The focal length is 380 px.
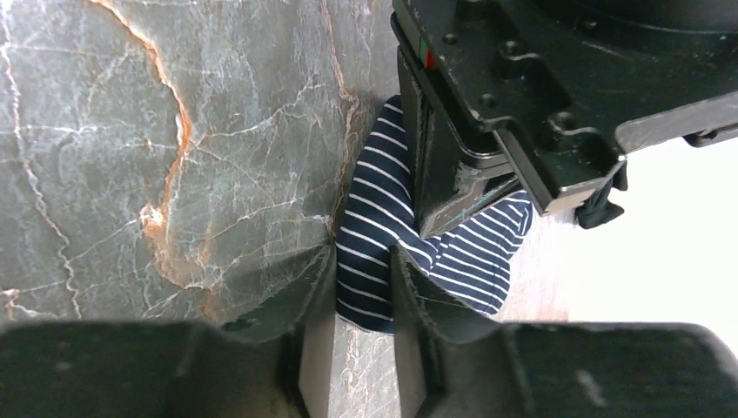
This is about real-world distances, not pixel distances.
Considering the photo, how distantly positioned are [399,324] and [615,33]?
0.09 m

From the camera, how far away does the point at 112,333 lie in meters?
0.03

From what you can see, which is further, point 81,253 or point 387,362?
point 387,362

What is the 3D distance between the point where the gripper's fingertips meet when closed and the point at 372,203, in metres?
0.02

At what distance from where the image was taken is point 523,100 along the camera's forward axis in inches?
2.91

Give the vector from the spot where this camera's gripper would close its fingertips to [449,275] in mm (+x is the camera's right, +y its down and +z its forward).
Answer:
(45, 17, 47)

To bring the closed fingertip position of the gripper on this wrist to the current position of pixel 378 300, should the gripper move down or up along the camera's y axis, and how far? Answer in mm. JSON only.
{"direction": "down", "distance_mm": 19}

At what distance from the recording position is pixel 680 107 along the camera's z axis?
64 millimetres

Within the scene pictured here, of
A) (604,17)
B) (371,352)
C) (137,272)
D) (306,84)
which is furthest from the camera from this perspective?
(371,352)

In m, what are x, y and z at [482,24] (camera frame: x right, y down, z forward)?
(0.026, -0.042, 0.084)

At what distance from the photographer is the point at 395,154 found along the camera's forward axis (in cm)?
15.2

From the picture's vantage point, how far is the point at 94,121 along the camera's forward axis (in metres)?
0.09

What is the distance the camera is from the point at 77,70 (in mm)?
82

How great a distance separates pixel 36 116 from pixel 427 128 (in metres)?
0.09

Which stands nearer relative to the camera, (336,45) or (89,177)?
(89,177)

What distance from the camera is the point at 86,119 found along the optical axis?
8.5 cm

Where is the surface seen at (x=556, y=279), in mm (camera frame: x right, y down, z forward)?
(246, 90, 486)

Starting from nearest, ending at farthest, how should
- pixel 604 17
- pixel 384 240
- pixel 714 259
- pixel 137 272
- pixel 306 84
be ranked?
pixel 604 17
pixel 137 272
pixel 306 84
pixel 384 240
pixel 714 259

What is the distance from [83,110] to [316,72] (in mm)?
70

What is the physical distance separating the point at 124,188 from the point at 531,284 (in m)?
0.39

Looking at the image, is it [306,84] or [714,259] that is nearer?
[306,84]

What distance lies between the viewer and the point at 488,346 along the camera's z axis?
0.128 ft

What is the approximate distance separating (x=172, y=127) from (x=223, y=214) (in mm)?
29

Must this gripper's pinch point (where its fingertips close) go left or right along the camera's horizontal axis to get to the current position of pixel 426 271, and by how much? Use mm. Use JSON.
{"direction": "right", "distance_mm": 29}

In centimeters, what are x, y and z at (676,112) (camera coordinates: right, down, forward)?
(5.4, -1.7, 6.5)

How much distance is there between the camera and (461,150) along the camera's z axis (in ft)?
0.28
